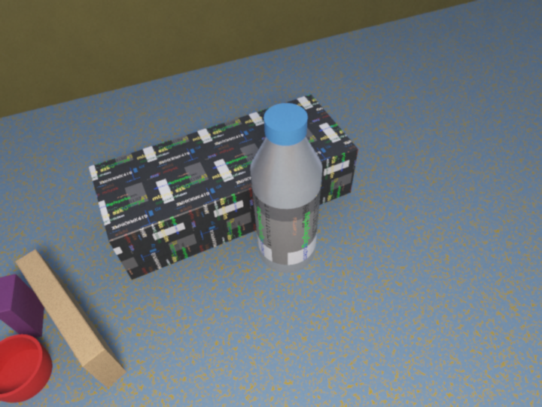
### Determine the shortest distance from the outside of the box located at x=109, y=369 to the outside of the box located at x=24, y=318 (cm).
0.4

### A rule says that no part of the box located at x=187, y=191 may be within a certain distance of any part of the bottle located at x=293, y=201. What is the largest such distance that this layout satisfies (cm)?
0.4

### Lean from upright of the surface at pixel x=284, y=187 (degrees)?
25

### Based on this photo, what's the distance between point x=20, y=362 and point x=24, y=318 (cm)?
4.1

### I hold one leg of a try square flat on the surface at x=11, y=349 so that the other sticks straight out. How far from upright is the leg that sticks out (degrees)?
84

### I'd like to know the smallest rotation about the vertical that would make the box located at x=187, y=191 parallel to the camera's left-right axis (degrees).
25

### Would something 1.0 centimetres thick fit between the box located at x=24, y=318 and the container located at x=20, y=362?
no

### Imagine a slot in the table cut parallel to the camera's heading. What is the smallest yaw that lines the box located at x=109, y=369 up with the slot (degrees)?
41

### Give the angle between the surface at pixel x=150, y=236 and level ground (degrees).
90

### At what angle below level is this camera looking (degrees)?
51

